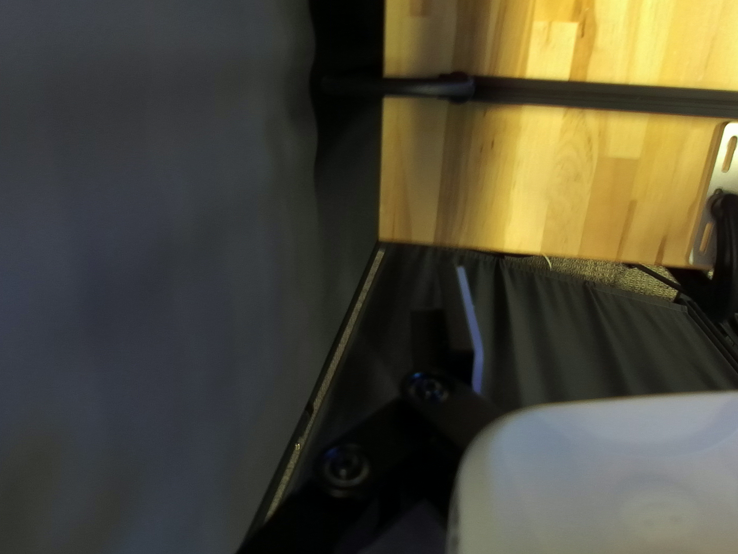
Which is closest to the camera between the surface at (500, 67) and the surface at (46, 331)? The surface at (46, 331)
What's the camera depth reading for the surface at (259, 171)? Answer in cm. About 50.6 cm
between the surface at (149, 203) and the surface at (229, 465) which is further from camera The surface at (229, 465)
